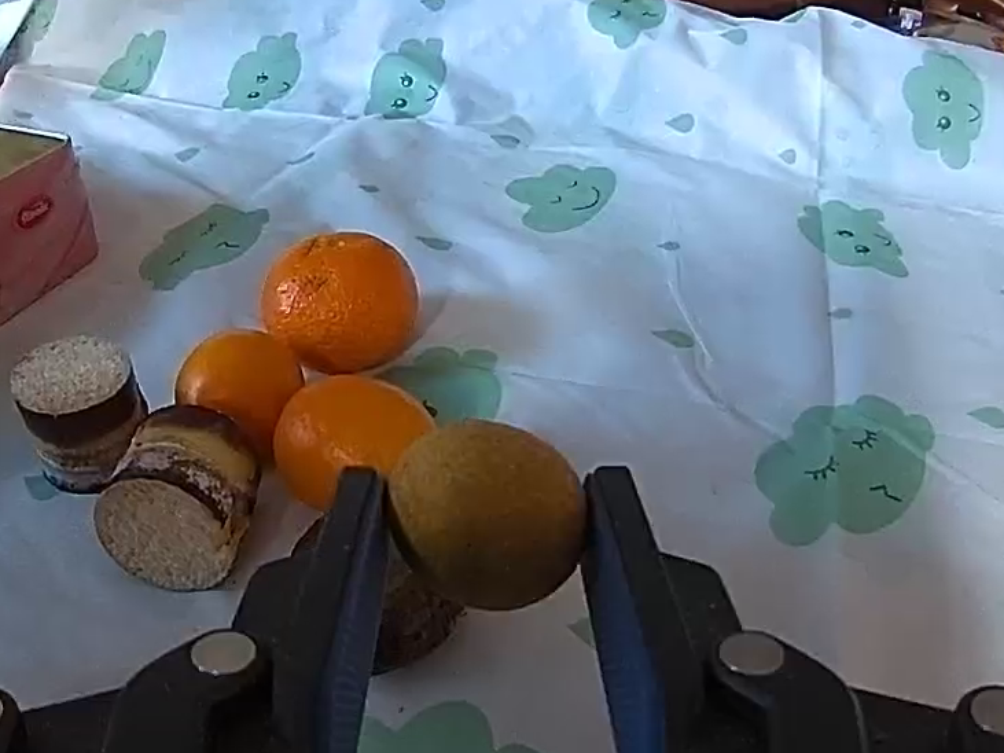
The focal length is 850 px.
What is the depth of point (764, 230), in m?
0.332
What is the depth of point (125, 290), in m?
0.287
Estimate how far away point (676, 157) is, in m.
0.394
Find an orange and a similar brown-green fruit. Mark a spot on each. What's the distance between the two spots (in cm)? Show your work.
Orange: at (341, 298), depth ≈ 23.5 cm
Similar brown-green fruit: at (485, 503), depth ≈ 10.5 cm
Difference across the image ≈ 4.5 cm
Depth difference = 23.5 - 10.5 = 13.0 cm
Distance = sqrt(difference across the image^2 + depth difference^2) = sqrt(4.5^2 + 13.0^2) = 13.8 cm
